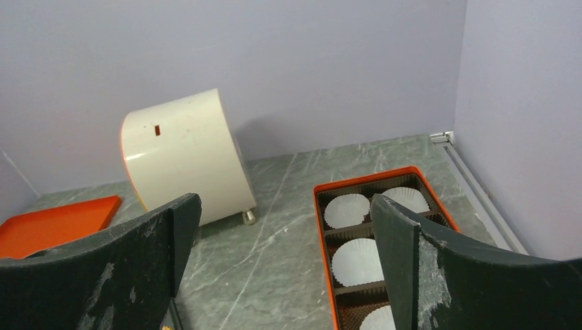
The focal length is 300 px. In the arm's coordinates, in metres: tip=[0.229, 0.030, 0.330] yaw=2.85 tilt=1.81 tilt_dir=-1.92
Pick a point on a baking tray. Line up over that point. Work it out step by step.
Baking tray: at (354, 300)
Where the gripper would land: below the image
Offset right in the image ≈ 0.021 m
Offset up in the image ≈ 0.113 m
Image right, in the arm's axes = (cos(yaw), sin(yaw)) = (cos(2.85), sin(2.85)) = (-0.958, 0.287)
Image up, in the arm's axes = (-sin(yaw), cos(yaw)) = (-0.287, -0.958)
Move = offset right × image right + offset up × image up = 0.021 × (-0.958, 0.287) + 0.113 × (-0.287, -0.958) = (-0.053, -0.102) m
Target = tip + move = (0.229, 0.030) + (-0.053, -0.102) = (0.176, -0.072) m
Length of the move = √((-0.053)² + (-0.102)²) = 0.115 m
Already lined up (within 0.02 m)? 0.115 ≥ 0.02, so no
